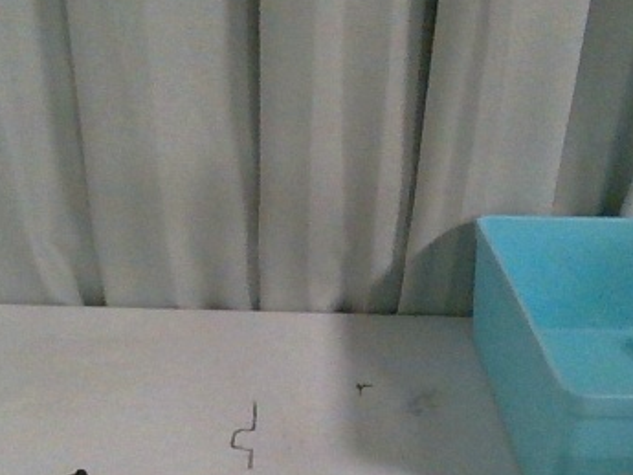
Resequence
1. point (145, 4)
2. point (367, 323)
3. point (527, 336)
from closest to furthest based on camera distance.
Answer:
point (527, 336)
point (145, 4)
point (367, 323)

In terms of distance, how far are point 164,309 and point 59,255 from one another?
0.10 meters

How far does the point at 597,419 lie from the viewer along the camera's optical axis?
0.37 metres

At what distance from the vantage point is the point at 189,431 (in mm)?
485

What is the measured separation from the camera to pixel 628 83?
0.56 metres

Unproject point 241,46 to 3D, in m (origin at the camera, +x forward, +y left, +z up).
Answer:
(0.530, 0.053, 0.132)

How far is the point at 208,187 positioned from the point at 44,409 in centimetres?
20.5

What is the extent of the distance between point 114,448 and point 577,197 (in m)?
0.40

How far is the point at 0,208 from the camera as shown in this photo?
0.58 m

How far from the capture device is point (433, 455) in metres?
0.47

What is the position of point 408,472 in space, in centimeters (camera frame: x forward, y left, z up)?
(45.5, -5.9, -15.0)

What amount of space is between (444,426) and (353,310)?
0.527ft

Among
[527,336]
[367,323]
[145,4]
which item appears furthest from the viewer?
[367,323]

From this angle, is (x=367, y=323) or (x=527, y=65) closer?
(x=527, y=65)

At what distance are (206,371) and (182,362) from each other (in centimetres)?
2.3

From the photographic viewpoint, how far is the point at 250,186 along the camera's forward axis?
0.58 m

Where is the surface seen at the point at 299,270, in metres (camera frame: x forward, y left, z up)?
(0.609, 0.014, -0.028)

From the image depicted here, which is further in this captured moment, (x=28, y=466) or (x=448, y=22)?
(x=448, y=22)

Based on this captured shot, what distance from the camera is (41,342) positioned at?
58.0 cm

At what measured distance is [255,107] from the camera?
551 millimetres

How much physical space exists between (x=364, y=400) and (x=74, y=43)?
12.63 inches

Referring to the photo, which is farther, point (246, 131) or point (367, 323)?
point (367, 323)

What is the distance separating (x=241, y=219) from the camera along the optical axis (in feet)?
1.94
